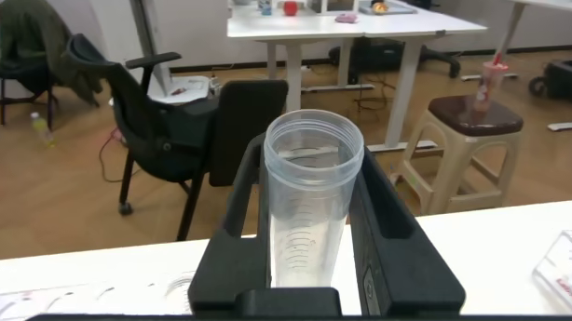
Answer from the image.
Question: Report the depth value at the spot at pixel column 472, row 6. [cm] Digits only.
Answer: 297.5

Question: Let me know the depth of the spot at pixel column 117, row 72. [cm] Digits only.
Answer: 69.4

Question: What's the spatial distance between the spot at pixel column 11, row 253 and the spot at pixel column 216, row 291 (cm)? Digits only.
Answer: 159.6

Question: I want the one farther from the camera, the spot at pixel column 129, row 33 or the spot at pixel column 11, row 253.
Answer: spot at pixel column 129, row 33

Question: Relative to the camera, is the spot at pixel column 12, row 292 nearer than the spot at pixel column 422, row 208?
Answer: Yep.

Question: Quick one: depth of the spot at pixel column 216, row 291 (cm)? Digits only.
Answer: 7.7

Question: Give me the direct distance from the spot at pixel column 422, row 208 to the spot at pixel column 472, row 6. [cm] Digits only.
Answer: 270.6

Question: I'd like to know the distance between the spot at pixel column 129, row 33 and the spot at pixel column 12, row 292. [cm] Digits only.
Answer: 153.5

